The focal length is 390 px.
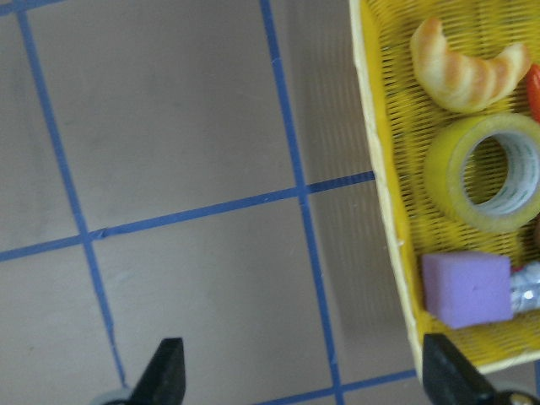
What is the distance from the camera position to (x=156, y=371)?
0.391 feet

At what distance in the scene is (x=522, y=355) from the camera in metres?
0.353

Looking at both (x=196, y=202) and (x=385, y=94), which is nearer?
(x=385, y=94)

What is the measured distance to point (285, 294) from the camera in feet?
1.374

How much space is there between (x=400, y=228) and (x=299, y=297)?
0.145 metres

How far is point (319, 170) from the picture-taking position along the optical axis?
402 mm

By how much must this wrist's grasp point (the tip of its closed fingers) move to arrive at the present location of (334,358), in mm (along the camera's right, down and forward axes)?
(55, 116, 273)

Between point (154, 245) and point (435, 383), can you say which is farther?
point (154, 245)

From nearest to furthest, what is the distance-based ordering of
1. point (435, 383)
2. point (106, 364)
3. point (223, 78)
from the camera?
point (435, 383), point (223, 78), point (106, 364)

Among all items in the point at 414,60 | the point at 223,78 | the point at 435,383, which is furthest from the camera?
the point at 223,78

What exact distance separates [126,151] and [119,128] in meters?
0.023

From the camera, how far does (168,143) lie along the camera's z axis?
0.392 meters

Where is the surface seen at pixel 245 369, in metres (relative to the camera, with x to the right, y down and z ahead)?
(-0.032, 0.188, 0.430)

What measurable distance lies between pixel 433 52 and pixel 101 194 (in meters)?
0.344

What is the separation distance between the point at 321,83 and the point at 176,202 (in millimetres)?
190

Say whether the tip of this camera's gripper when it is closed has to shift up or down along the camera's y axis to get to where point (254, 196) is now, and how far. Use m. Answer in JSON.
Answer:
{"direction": "up", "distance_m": 0.064}

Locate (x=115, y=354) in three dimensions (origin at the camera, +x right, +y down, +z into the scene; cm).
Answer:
(-17.5, 17.0, 42.6)

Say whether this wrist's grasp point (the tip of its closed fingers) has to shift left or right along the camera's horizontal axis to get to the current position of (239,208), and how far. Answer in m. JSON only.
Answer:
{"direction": "left", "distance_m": 0.048}

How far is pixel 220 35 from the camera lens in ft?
1.241

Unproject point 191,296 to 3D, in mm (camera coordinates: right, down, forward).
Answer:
(-89, 103, 416)

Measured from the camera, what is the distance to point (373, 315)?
0.425m

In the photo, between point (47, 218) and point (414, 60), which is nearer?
point (414, 60)

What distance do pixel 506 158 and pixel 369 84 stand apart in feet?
0.617

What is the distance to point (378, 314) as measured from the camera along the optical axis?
42.6cm

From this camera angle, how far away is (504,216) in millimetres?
356

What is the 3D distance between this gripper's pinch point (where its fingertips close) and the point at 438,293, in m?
0.243

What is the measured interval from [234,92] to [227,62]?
2.9 cm
